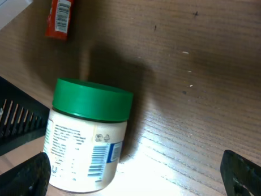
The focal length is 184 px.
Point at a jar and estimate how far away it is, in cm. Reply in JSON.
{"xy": [88, 141], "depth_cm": 13.1}
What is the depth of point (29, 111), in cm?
14.9
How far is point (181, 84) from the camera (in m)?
0.172
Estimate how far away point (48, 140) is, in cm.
13.7
